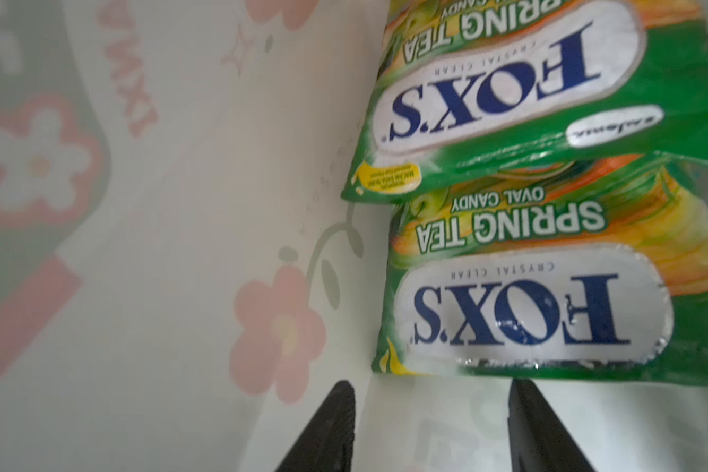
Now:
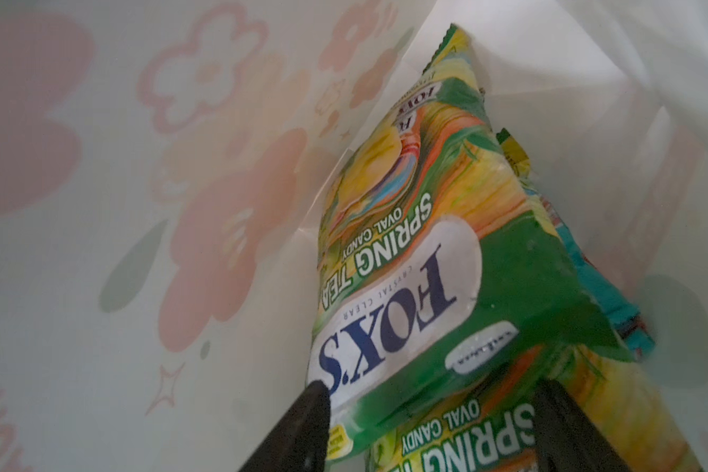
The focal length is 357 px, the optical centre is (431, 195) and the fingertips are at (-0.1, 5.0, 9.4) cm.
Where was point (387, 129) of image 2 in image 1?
out of view
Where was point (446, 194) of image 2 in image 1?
out of view
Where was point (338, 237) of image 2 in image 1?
out of view
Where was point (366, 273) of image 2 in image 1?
[471, 38]
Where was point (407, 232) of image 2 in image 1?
[535, 9]
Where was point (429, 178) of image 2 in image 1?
out of view
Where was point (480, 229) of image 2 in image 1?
[648, 18]
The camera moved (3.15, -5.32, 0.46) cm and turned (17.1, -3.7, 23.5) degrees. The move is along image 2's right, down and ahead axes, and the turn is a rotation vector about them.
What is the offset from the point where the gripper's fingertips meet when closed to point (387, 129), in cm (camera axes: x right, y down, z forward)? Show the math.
In image 1: out of view, so can't triangulate
Depth ≈ 17.9 cm
Right of the camera ≈ -2.2 cm
Down from the camera ≈ -3.1 cm
Offset = (right, down, depth) - fingertips = (-2.2, -3.1, 17.9) - (-0.1, 5.0, 9.4) = (-2.1, -8.1, 8.5) cm
Would the fingertips close on that exact spot? no
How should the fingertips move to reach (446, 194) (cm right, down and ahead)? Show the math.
In image 1: out of view, so can't triangulate
Depth ≈ 12.9 cm
Right of the camera = (x - centre x) * depth / focal length = (446 - 431) * 12.9 / 357 = 0.5 cm
Down from the camera = (y - centre y) * depth / focal length = (194 - 195) * 12.9 / 357 = 0.0 cm
Offset = (right, down, depth) - fingertips = (0.5, 0.0, 12.9) - (-0.1, 5.0, 9.4) = (0.6, -5.0, 3.5) cm
Would the fingertips close on that exact spot? no
